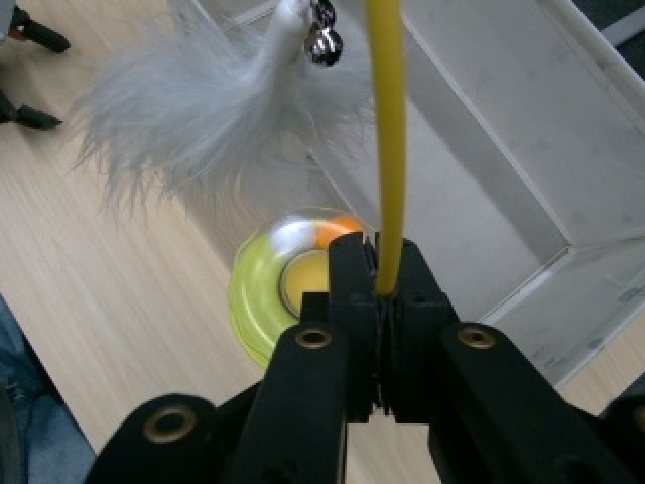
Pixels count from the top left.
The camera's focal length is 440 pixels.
| sensor-to-spot at (x=146, y=267) distance (centimetres) | 46.1 |
| the spot at (x=9, y=230) distance from viewpoint (centimetres) | 45.3 |
| the spot at (x=607, y=35) camera range (centimetres) | 135.9 |
| straight-line distance the spot at (x=9, y=230) to the spot at (x=57, y=267) (centimetres) | 6.3 |
| the spot at (x=607, y=35) ↔ the spot at (x=148, y=27) distance (centimetres) | 144.5 |
| the spot at (x=539, y=67) to the spot at (x=168, y=291) straight line (centimetres) | 44.1 |
| the spot at (x=148, y=27) range from camera (centimetres) | 52.5 |
